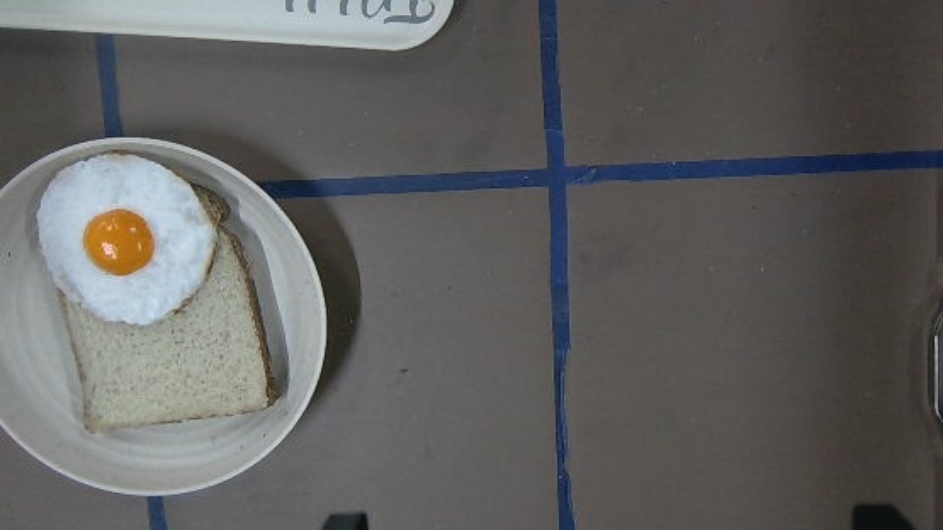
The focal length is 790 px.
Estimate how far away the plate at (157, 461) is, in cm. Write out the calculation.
Physical size: about 19.8 cm
Opposite edges: (163, 141), (163, 493)
Size in pixels = 493 - 141 = 352 px
Distance from the camera = focal length * physical size / size in pixels = 790 * 19.8 / 352 = 44.4 cm
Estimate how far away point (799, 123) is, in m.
0.447
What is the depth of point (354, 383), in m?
0.463
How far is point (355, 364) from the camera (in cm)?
46.1
